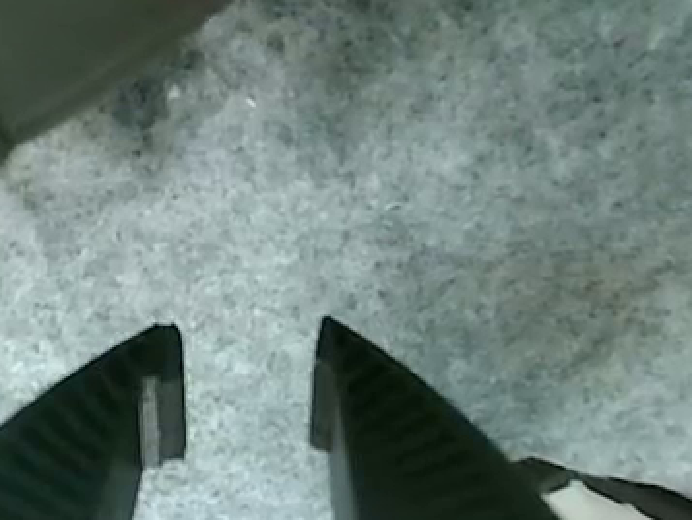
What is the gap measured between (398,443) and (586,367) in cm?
9.5

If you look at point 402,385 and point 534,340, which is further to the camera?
point 534,340

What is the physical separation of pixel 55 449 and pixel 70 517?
0.042 feet

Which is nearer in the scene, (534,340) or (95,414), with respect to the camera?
(95,414)

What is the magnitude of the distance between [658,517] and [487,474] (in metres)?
0.110

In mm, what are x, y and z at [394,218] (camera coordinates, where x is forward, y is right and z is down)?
(153, 8, -7)

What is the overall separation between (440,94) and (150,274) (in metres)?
0.057

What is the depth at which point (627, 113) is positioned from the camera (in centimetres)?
14.9

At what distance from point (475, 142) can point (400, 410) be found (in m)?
0.055

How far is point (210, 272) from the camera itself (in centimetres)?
15.3

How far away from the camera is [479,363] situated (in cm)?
18.2

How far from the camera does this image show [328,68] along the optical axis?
0.430ft

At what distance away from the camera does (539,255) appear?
166 mm

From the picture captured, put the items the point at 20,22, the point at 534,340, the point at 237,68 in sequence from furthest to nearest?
the point at 534,340, the point at 237,68, the point at 20,22

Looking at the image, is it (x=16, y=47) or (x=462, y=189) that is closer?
(x=16, y=47)

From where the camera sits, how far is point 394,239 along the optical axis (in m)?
0.156

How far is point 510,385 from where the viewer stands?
187 mm

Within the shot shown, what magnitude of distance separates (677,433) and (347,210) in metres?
0.090

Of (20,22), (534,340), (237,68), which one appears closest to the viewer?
(20,22)

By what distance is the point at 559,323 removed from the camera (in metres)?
0.179

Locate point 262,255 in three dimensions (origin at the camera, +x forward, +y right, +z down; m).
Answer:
(0.153, -0.014, -0.001)

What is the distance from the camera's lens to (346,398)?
10.9 cm

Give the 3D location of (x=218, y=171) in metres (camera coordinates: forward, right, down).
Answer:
(0.139, -0.020, -0.014)
